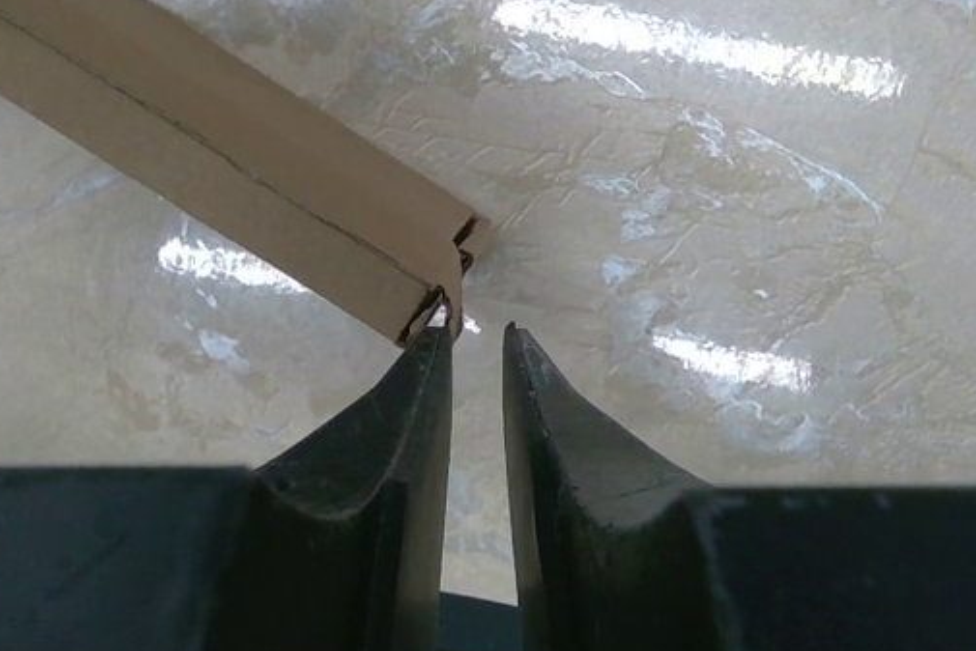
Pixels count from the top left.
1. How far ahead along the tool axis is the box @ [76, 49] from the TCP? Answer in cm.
5.1 cm
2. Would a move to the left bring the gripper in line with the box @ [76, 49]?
yes
